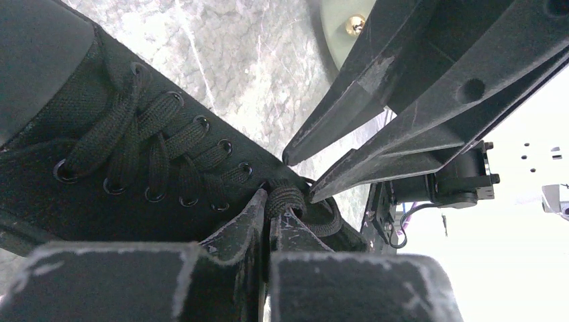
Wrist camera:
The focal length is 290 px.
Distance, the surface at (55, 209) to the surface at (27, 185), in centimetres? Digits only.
1.2
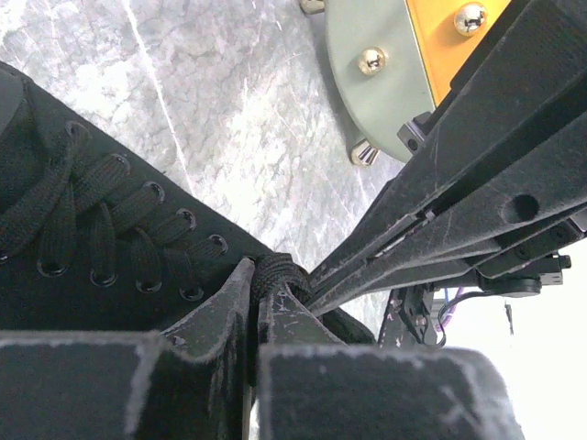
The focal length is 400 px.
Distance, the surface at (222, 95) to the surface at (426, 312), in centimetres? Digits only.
34.3
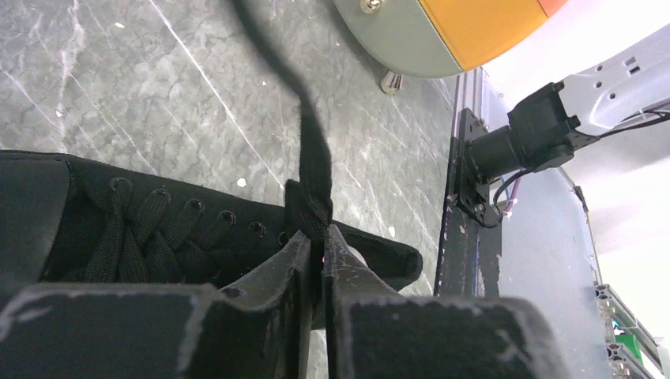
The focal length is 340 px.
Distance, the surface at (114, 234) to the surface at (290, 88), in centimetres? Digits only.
20.9
